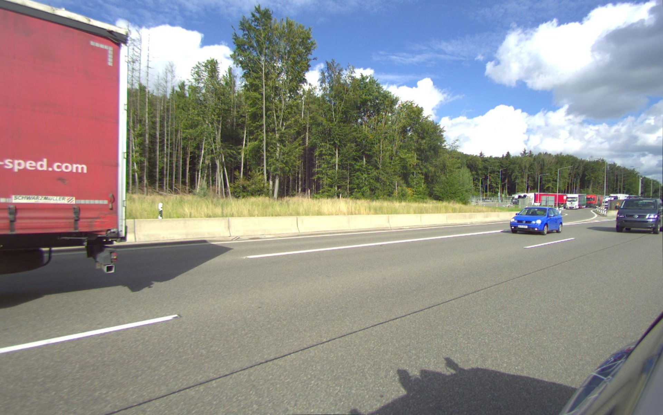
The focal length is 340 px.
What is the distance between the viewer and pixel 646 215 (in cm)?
1916

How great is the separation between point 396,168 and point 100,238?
222 feet

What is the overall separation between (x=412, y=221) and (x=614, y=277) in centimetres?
1566

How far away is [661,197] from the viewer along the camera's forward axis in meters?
19.6

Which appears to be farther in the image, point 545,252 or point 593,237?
point 593,237

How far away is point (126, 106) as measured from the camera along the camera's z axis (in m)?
5.10

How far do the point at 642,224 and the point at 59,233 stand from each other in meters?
26.0

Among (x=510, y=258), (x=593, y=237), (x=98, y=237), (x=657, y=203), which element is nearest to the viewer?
(x=98, y=237)

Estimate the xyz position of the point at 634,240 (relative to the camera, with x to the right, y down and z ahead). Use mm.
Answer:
(12756, 1487, 14216)

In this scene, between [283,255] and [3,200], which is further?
[283,255]

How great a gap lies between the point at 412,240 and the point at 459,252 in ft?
12.0

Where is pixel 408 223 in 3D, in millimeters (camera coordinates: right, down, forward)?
(5301, 1266, 22234)

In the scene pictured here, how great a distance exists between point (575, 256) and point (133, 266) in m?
11.6

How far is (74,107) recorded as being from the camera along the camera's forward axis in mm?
4687

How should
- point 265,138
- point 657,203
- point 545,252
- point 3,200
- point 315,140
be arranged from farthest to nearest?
point 315,140
point 265,138
point 657,203
point 545,252
point 3,200

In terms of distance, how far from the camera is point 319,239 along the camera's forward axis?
14.1 m

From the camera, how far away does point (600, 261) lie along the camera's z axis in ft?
29.3

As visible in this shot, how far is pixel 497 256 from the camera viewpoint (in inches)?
387

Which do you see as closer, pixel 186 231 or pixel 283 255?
pixel 283 255

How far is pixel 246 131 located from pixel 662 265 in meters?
67.6

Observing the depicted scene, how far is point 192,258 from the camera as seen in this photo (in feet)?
29.8

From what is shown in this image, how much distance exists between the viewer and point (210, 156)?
5256 cm

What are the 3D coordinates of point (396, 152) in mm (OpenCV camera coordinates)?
(14287, -10170, 70907)
